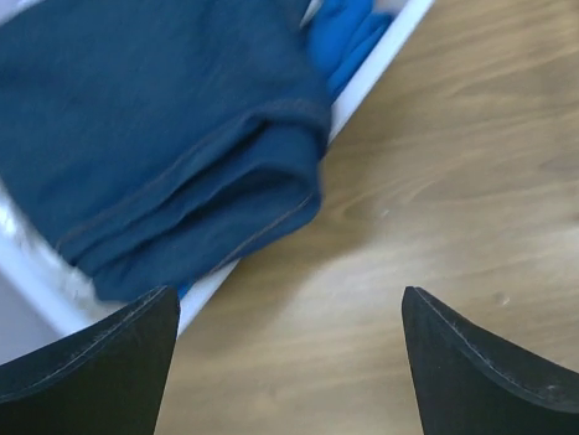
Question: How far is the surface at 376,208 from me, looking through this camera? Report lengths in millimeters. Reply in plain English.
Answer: Relative to the camera, the surface at 376,208 sits at a depth of 392 millimeters.

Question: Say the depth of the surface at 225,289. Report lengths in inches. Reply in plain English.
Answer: Looking through the camera, the surface at 225,289 is about 16.4 inches away.

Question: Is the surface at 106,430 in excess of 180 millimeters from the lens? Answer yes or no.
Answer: No.

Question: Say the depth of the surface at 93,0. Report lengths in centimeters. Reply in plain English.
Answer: The depth of the surface at 93,0 is 33.7 centimeters.

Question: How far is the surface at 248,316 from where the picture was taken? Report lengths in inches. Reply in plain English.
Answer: From where the picture was taken, the surface at 248,316 is about 16.0 inches away.

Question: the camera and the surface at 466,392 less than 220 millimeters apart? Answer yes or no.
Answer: Yes.

